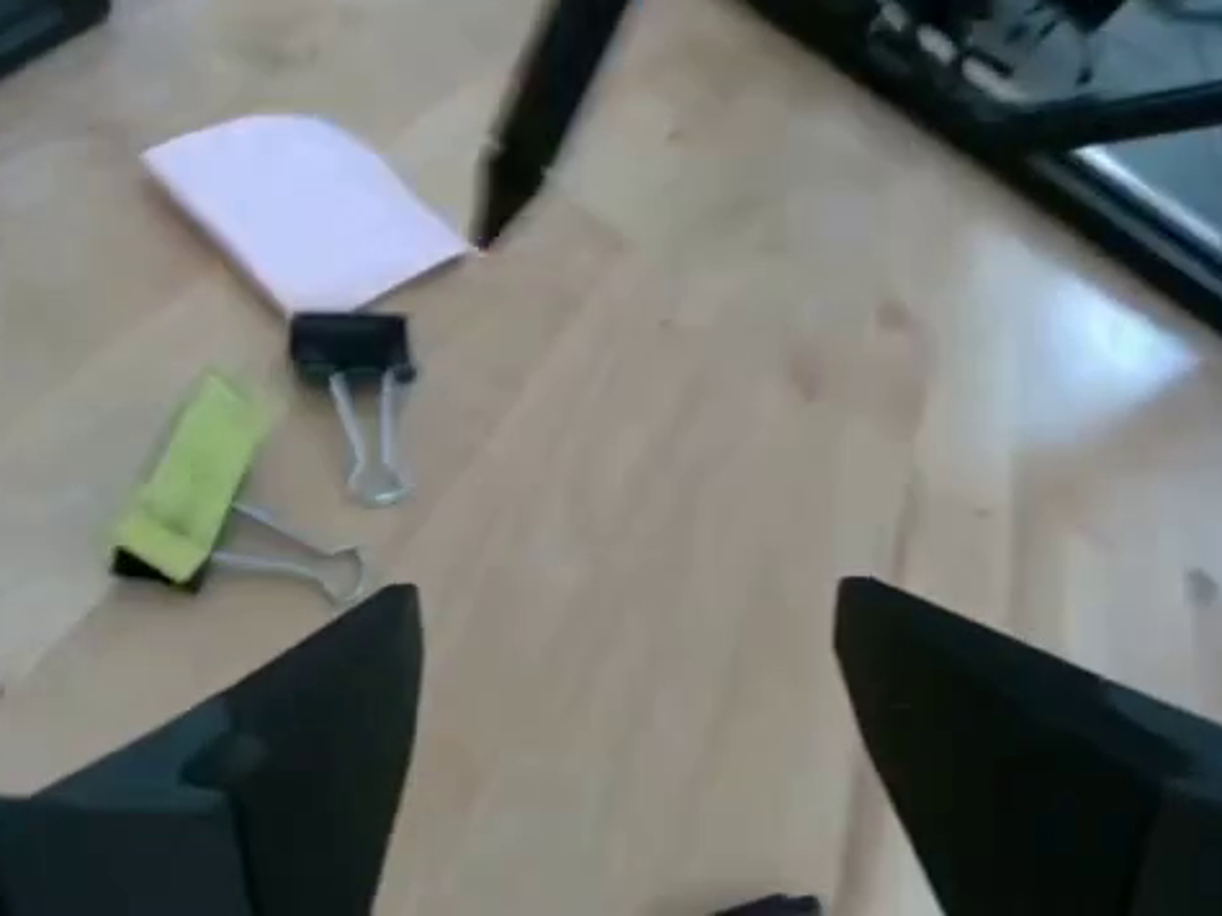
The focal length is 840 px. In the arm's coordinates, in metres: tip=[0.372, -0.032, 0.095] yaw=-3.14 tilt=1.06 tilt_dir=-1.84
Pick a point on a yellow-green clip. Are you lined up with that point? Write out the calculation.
Yellow-green clip: pixel (194, 479)
Spot straight below the gripper: (399, 799)
Offset right in the picture ≈ -0.059 m
Offset up in the picture ≈ 0.058 m
Picture right, in the arm's axes = (cos(yaw), sin(yaw)) = (cos(-3.14), sin(-3.14)) = (-1.000, -0.002)
Picture up, in the arm's axes = (-sin(yaw), cos(yaw)) = (0.002, -1.000)
Move = offset right × picture right + offset up × picture up = -0.059 × (-1.000, -0.002) + 0.058 × (0.002, -1.000) = (0.059, -0.058) m
Target = tip + move = (0.372, -0.032) + (0.059, -0.058) = (0.431, -0.090) m
Length of the move = √(0.059² + (-0.058)²) = 0.083 m
Lined up (within 0.02 m)? 0.083 ≥ 0.02, so no
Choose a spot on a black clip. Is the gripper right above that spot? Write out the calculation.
Black clip: pixel (361, 376)
Spot straight below the gripper: (399, 799)
Offset right in the picture ≈ -0.026 m
Offset up in the picture ≈ 0.108 m
Picture right, in the arm's axes = (cos(yaw), sin(yaw)) = (cos(-3.14), sin(-3.14)) = (-1.000, -0.002)
Picture up, in the arm's axes = (-sin(yaw), cos(yaw)) = (0.002, -1.000)
Move = offset right × picture right + offset up × picture up = -0.026 × (-1.000, -0.002) + 0.108 × (0.002, -1.000) = (0.026, -0.108) m
Target = tip + move = (0.372, -0.032) + (0.026, -0.108) = (0.398, -0.140) m
Length of the move = √(0.026² + (-0.108)²) = 0.111 m
Lined up (within 0.02 m)? 0.111 ≥ 0.02, so no
